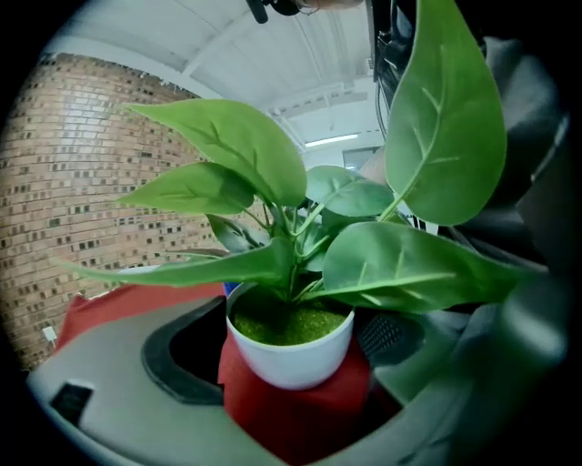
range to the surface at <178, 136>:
116.9 centimetres
